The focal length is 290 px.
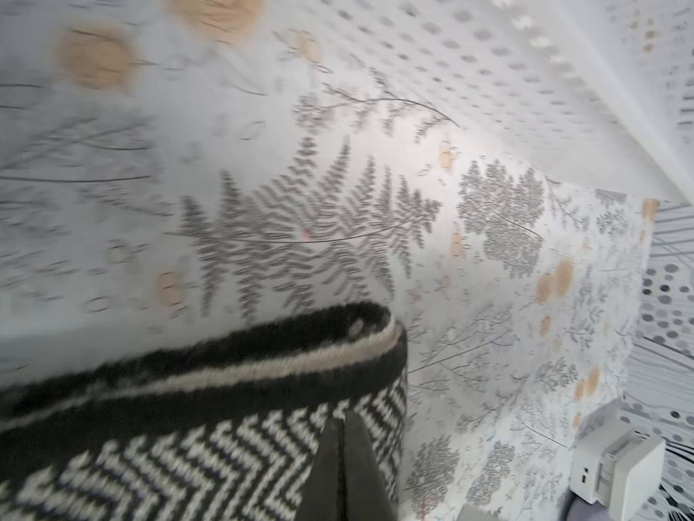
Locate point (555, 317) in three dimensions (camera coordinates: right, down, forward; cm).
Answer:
(21.8, 5.6, 31.4)

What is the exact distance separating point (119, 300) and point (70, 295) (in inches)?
0.58

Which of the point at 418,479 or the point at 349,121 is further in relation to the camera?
the point at 418,479

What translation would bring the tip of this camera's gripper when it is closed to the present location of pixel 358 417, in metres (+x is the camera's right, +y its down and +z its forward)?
(0.006, -0.007, -0.008)

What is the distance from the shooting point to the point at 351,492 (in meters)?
0.062

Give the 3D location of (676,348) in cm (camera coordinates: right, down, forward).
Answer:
(54.6, 13.7, 50.1)

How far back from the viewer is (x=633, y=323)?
462 millimetres

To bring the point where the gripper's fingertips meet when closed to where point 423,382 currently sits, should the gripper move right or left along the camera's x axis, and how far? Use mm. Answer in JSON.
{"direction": "right", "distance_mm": 57}

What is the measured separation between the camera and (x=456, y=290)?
0.220 meters

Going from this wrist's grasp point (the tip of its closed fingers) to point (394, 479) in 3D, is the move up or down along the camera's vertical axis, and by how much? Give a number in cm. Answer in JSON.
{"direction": "down", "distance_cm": 8.0}

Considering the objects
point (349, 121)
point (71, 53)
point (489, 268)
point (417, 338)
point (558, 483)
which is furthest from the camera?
point (558, 483)

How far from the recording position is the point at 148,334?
11.8 centimetres

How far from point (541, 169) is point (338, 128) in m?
0.202

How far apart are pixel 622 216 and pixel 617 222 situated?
0.052 ft

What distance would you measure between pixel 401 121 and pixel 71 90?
149 millimetres

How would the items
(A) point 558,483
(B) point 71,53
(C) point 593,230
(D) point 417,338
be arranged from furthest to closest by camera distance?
(A) point 558,483
(C) point 593,230
(D) point 417,338
(B) point 71,53

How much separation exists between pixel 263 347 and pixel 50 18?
0.137 metres

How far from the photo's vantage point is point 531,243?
0.883ft

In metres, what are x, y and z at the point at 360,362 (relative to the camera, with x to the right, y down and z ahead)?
(0.006, 0.047, 0.143)

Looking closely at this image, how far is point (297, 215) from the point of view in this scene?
0.480 feet

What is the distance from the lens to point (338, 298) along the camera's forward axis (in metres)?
0.165

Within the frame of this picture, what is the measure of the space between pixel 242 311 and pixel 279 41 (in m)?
0.116

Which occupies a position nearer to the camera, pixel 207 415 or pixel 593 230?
pixel 207 415

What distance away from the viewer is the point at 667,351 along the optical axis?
0.507 m

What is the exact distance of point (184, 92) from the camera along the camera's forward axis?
0.375ft

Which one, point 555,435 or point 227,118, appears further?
point 555,435

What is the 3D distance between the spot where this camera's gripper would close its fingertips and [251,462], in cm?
5.5
